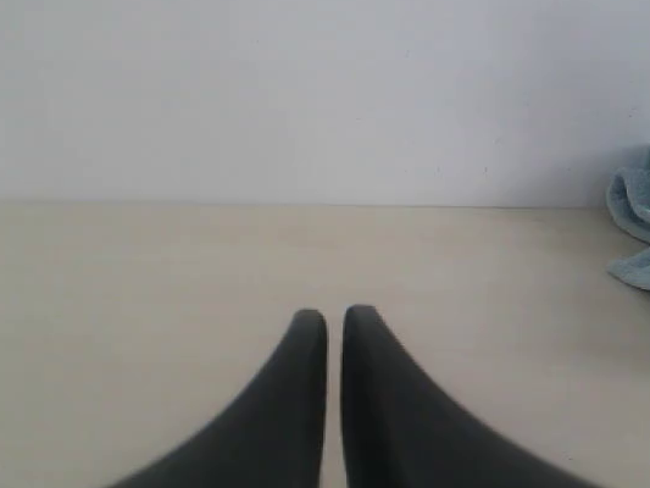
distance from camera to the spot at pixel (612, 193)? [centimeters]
60.4 cm
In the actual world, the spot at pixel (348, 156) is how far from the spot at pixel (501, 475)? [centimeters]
57.0 cm
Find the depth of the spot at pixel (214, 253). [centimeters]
56.4 cm
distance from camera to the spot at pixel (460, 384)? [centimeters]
40.2 cm
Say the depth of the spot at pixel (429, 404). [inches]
3.1 in
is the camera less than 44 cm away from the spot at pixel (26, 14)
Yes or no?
no
